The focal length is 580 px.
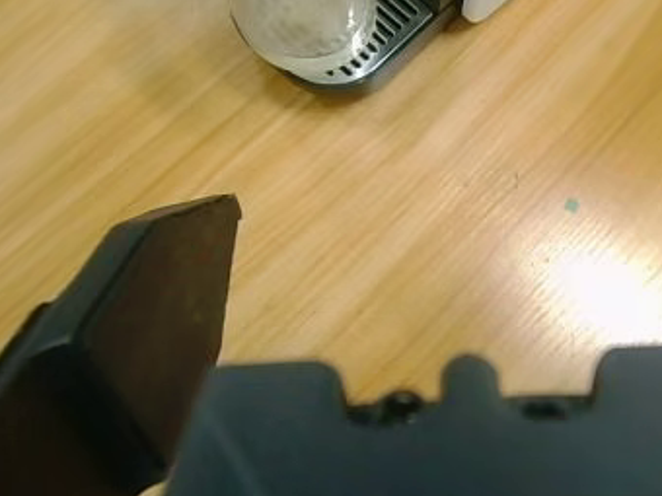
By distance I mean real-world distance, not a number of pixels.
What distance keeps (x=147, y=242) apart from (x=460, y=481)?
66 mm

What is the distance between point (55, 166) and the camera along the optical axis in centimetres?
30.6

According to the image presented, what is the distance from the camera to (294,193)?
0.967 ft

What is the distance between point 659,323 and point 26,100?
331 mm

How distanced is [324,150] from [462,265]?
91mm

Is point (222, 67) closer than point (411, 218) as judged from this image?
No

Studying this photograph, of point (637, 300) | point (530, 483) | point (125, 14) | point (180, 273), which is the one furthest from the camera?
point (125, 14)

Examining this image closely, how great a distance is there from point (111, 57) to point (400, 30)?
14.6 cm

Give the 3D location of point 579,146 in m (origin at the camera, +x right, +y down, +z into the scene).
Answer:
(0.132, -0.055, 0.291)

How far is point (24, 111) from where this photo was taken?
1.028ft

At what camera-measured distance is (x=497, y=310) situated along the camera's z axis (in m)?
0.274

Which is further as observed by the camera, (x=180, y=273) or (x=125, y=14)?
(x=125, y=14)

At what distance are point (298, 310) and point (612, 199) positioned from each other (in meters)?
0.170

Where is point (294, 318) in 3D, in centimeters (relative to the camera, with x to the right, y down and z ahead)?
(-1.6, 3.3, 28.0)

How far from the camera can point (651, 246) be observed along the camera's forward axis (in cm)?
27.5

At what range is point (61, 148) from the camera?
1.009 feet

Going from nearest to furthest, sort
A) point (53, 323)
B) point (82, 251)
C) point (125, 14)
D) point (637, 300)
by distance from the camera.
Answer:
point (53, 323) < point (637, 300) < point (82, 251) < point (125, 14)

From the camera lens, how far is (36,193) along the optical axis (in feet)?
0.993

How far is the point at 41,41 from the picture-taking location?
1.057 ft

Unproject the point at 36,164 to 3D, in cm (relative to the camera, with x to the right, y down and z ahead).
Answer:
(-13.6, -4.0, 30.7)

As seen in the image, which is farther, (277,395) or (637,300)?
(637,300)

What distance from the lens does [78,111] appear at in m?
0.312

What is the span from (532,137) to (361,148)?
9.1 centimetres
